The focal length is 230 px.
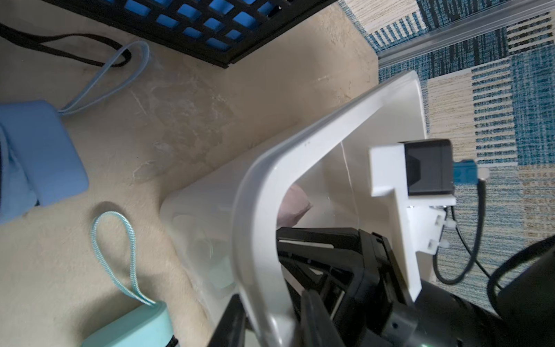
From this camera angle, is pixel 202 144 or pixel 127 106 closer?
pixel 127 106

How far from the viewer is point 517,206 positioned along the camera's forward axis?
0.459 metres

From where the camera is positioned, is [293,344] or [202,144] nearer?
[293,344]

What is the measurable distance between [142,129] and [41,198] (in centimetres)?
8.0

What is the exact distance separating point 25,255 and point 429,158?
0.795 feet

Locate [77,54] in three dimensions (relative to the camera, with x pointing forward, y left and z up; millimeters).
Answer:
(155, 135, 75)

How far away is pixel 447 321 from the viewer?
0.145 metres

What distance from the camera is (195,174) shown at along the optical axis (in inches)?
8.45

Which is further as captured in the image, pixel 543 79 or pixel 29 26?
pixel 543 79

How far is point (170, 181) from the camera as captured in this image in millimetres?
198

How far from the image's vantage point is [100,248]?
0.160m

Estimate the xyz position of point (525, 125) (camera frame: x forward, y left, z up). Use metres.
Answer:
(0.461, -0.489, 0.088)

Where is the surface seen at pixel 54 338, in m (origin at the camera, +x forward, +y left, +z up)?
(0.141, 0.137, -0.095)

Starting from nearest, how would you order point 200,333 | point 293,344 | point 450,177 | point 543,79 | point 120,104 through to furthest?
point 293,344, point 450,177, point 120,104, point 200,333, point 543,79

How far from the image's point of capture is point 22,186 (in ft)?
0.373

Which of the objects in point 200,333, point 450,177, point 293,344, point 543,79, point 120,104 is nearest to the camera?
point 293,344

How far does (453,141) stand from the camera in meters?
0.540

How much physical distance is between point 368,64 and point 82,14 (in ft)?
1.766

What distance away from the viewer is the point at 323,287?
0.149 meters

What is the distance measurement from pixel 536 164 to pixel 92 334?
0.691 meters

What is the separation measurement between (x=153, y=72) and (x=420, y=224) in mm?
227

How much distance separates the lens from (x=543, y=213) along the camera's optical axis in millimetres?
434

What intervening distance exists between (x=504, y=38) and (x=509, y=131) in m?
0.188
